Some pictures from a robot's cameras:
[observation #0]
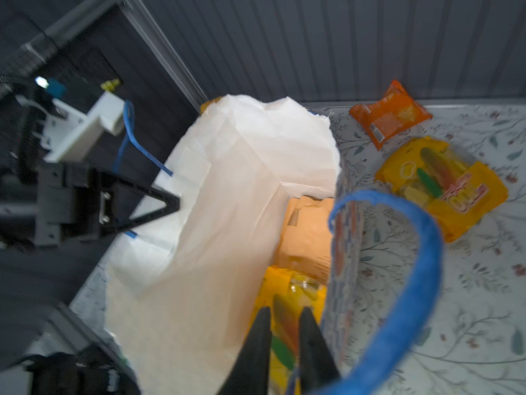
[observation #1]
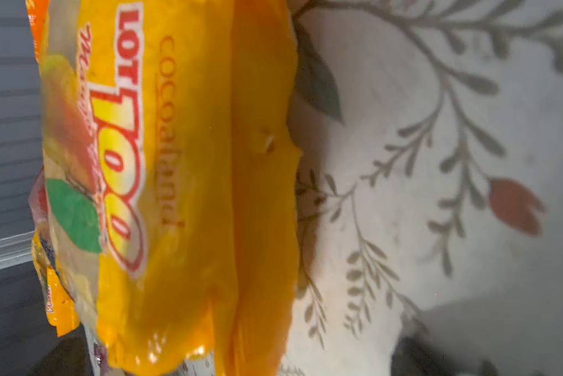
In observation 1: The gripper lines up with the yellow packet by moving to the left.
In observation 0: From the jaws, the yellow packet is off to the right as seen in the photo.
